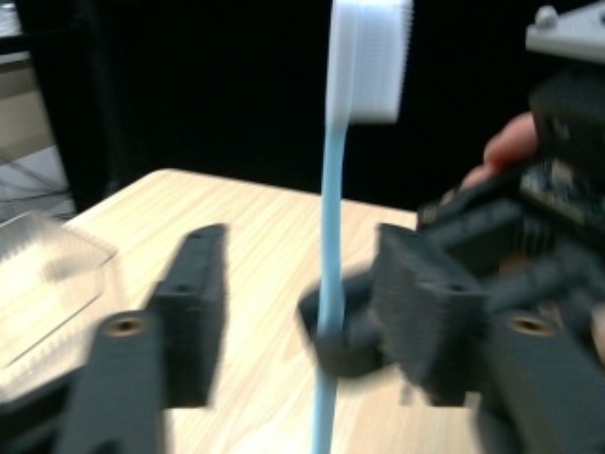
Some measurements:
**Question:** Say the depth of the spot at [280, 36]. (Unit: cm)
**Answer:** It's roughly 91.7 cm from the lens.

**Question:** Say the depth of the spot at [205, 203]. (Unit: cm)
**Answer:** It's roughly 53.1 cm from the lens.

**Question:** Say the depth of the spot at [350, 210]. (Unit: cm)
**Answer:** It's roughly 51.7 cm from the lens.

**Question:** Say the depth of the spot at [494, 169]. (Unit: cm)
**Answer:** It's roughly 17.8 cm from the lens.

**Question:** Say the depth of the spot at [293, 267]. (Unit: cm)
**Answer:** It's roughly 41.9 cm from the lens.

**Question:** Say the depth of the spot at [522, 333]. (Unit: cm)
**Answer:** It's roughly 6.8 cm from the lens.

